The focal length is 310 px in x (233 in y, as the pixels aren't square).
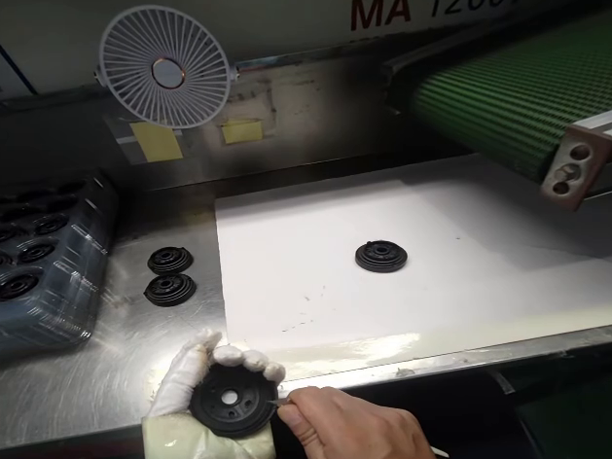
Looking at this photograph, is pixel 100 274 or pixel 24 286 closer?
pixel 24 286

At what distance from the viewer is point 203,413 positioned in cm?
17.7

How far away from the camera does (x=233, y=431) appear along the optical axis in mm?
172

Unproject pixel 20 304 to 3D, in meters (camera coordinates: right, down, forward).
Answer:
(-0.298, 0.101, 0.278)

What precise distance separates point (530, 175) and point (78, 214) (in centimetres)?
54.8

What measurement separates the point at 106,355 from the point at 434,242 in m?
0.443

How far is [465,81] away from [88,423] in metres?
0.587

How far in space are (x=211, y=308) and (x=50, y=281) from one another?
183 millimetres

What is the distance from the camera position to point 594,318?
0.312 meters

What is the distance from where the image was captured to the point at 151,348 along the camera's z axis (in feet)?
0.966

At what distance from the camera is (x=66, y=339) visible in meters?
0.296

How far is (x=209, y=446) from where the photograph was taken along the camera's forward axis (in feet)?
0.483

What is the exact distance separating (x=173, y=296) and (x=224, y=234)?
16.5 centimetres

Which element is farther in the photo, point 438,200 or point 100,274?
point 438,200

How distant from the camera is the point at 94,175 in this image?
1.849 feet

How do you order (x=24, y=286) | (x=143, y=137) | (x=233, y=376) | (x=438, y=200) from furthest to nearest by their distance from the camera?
(x=143, y=137)
(x=438, y=200)
(x=24, y=286)
(x=233, y=376)

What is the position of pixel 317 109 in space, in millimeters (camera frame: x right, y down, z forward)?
(23, -392, 860)

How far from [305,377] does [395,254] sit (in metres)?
0.223

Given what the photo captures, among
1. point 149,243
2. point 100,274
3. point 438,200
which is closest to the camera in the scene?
point 100,274

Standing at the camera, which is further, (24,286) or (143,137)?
(143,137)

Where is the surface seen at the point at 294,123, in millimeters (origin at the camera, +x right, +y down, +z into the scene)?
(-36, -376, 918)

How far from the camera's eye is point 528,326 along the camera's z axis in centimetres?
30.6

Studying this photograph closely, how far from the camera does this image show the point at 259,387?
20.3cm
